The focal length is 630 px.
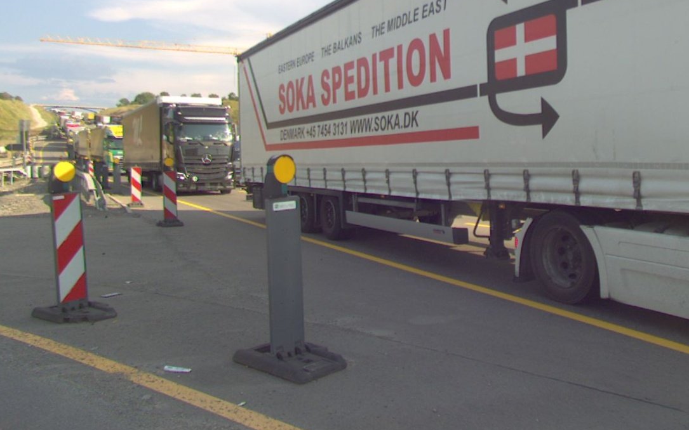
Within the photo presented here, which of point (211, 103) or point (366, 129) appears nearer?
point (366, 129)

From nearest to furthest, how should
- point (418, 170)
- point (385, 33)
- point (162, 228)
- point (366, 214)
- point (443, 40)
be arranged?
point (443, 40) < point (418, 170) < point (385, 33) < point (366, 214) < point (162, 228)

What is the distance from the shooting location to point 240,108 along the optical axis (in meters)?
16.0

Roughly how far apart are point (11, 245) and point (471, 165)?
9.77 metres

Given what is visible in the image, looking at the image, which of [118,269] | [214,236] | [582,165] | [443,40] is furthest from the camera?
[214,236]

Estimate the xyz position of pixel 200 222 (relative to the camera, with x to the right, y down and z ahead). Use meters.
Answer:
(-3.49, 0.16, 16.08)

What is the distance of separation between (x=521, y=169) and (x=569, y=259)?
101 centimetres

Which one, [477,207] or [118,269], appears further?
[118,269]

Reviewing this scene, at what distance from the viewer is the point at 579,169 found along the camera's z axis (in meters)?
5.63

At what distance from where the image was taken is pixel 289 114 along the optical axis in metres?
12.6

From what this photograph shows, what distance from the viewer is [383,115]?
353 inches

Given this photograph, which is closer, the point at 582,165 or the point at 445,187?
the point at 582,165

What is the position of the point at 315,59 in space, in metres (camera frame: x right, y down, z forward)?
(-0.50, -2.69, 11.24)

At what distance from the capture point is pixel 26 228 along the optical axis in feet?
53.3

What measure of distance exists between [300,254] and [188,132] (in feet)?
62.8

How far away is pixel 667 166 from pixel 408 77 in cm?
410

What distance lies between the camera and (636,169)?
16.5ft

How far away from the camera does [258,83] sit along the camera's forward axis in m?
14.5

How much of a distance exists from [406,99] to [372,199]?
284 centimetres

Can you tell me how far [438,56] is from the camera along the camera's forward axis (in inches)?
299

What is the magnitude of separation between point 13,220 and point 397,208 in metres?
14.2

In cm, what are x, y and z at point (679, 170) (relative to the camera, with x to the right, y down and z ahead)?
(260, -33, 467)

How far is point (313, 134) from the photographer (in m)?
11.5
